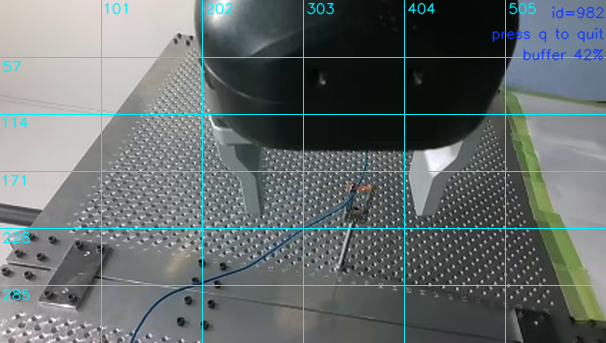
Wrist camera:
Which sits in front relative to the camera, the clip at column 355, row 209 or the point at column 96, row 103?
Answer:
The clip at column 355, row 209.
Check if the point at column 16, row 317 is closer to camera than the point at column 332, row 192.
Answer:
Yes.
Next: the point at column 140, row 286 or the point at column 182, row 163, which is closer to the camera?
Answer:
The point at column 140, row 286.
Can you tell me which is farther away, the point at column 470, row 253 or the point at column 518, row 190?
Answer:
The point at column 518, row 190.
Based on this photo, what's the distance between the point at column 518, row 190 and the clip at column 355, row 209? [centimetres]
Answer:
~41.2 centimeters.
